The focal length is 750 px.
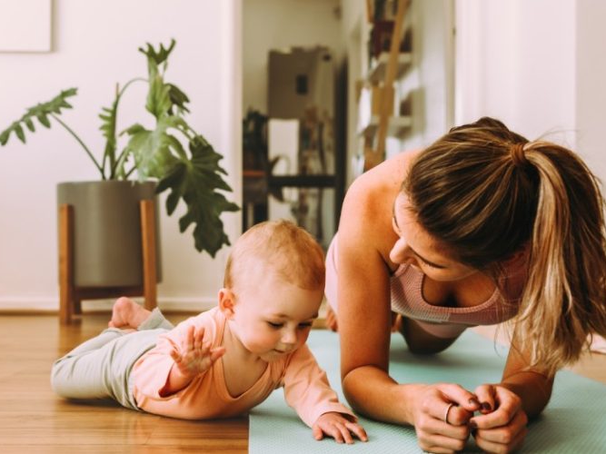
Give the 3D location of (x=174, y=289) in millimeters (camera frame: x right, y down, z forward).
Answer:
(-567, 275, 3299)

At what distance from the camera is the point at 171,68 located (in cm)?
332

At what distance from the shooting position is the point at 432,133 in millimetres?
3948

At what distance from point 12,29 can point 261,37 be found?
142 inches

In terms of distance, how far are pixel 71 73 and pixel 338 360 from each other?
2.05 m

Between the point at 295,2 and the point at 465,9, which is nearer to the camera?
the point at 465,9

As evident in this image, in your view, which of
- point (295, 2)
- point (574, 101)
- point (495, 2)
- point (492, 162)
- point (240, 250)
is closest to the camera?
point (492, 162)

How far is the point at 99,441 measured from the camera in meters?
1.06

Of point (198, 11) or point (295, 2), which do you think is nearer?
point (198, 11)

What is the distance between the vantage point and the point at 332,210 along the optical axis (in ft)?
21.9

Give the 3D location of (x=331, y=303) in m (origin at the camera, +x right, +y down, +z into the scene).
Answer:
(0.07, 0.20, 1.92)

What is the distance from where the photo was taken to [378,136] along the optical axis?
4489 mm

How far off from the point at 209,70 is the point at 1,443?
2.51m

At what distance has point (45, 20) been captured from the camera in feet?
10.7

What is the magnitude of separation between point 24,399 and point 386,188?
76 cm

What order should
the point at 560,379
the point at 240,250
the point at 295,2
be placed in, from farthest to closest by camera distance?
the point at 295,2
the point at 560,379
the point at 240,250

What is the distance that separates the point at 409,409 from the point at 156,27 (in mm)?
2652

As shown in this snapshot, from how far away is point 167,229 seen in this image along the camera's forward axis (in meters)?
3.29

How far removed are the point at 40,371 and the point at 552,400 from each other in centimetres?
109

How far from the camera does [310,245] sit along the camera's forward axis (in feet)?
3.62

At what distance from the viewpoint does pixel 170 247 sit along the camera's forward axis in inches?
130

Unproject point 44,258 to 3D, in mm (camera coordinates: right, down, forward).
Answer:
(-1137, 138, 3271)

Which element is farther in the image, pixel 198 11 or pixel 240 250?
pixel 198 11
